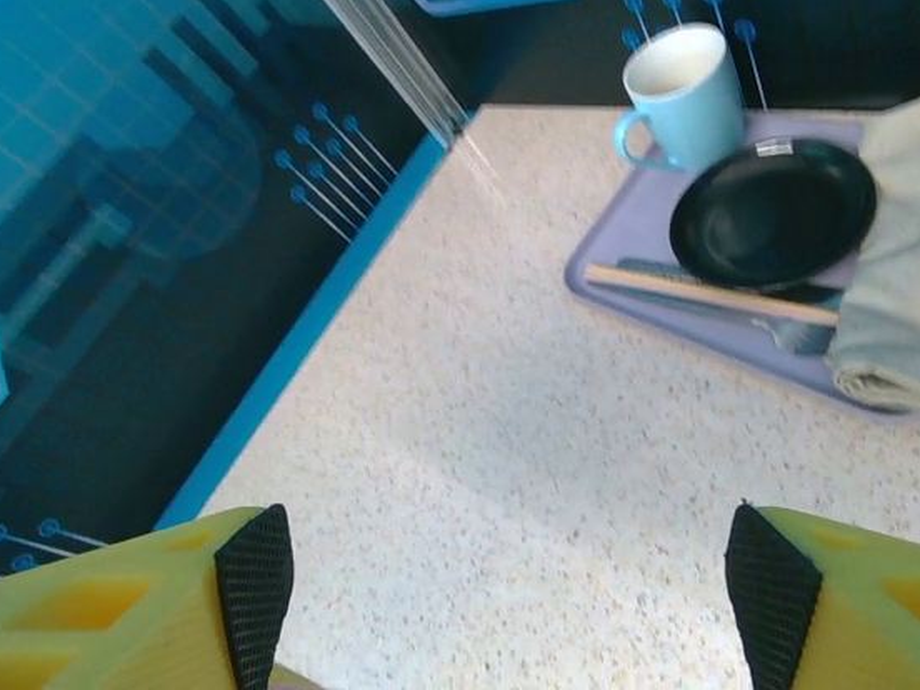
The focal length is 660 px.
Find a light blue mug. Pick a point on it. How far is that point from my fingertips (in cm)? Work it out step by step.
Where the fingertips would meet: pixel (507, 539), depth ≈ 9.3 cm
Light blue mug: pixel (692, 64), depth ≈ 53.8 cm
Ahead = object depth - fingertip depth = 53.8 - 9.3 = 44.5 cm
Right of the fingertips ≈ 16.0 cm
Down from the fingertips ≈ -22.7 cm
Distance = √(ahead² + right² + down²) = √(44.5² + 16.0² + (-22.7)²) = 52.5 cm
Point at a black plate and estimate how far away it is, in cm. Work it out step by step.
Pixel: (774, 214)
Opposite edges: (682, 264), (864, 166)
Apparent size = √((864 - 682)² + (264 - 166)²) = 207 px
True size ≈ 14.8 cm
Distance = focal length · true size / apparent size = 660 · 14.8 / 207 = 47.2 cm
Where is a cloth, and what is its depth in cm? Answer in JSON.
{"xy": [919, 347], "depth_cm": 36.5}
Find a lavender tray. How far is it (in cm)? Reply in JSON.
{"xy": [634, 224], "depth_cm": 58.6}
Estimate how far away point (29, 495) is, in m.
0.63
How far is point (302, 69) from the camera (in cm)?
74.1
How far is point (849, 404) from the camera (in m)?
0.40
